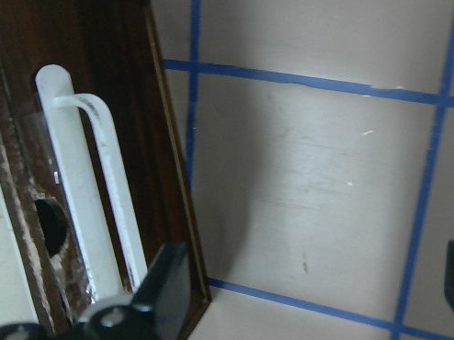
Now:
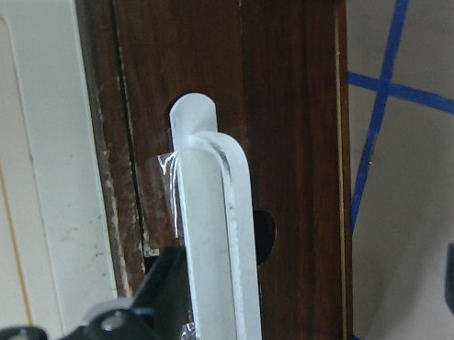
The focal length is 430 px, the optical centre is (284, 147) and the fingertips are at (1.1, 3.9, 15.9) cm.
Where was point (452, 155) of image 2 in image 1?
[251, 107]
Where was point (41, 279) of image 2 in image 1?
out of view
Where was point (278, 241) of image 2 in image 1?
[134, 193]
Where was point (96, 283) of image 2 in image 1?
out of view
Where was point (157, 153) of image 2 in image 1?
[30, 111]
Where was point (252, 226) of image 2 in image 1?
[121, 161]
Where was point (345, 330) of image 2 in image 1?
[200, 273]
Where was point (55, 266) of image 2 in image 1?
out of view
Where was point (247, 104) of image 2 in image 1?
[92, 78]
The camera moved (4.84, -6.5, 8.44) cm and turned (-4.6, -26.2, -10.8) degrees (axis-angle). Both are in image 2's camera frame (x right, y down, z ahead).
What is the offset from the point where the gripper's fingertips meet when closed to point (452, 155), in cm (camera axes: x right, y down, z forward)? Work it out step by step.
Match in image 1: (251, 107)
Lens distortion: small
Corrected for the turn = (251, 107) rotated by (4.6, 26.2, 10.8) degrees = (469, 81)
Disparity in y = 81 - 155 = -74 px
Pixels from centre = 81 - 147 = -66 px
Depth = (focal length * move down - pixels from centre * move ahead) / disparity = (430 * (-6.5) - (-66) * 8.44) / (-74) = (-2795 - (-557.04)) / (-74) = -2237.96 / (-74) = 30.2 cm
Right of the camera = (x - centre x) * depth / focal length = (452 - 284) * 30.2 / 430 = 11.8 cm
Down from the camera = (y - centre y) * depth / focal length = (155 - 147) * 30.2 / 430 = 0.6 cm
From the fingertips = (right, down, depth) - fingertips = (11.8, 0.6, 30.2) - (1.1, 3.9, 15.9) = (10.7, -3.3, 14.3) cm
Between the fingers? no
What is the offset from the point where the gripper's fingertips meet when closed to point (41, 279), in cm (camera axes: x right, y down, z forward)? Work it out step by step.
Match in image 1: out of view, so can't triangulate
Estimated depth ≈ 19.1 cm
Right of the camera = (x - centre x) * depth / focal length = (41 - 284) * 19.1 / 430 = -10.8 cm
Down from the camera = (y - centre y) * depth / focal length = (279 - 147) * 19.1 / 430 = 5.9 cm
From the fingertips = (right, down, depth) - fingertips = (-10.8, 5.9, 19.1) - (1.1, 3.9, 15.9) = (-11.9, 2.0, 3.2) cm
Between the fingers? no
